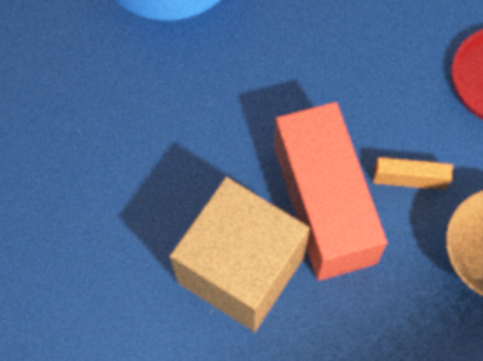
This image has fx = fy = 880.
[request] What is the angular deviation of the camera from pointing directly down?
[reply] 22°
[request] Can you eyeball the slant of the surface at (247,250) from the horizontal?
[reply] 0°
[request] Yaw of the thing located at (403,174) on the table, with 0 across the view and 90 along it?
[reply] 6°
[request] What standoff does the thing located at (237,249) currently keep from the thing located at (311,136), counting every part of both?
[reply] 0.5cm
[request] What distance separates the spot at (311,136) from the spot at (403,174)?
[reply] 7.6cm
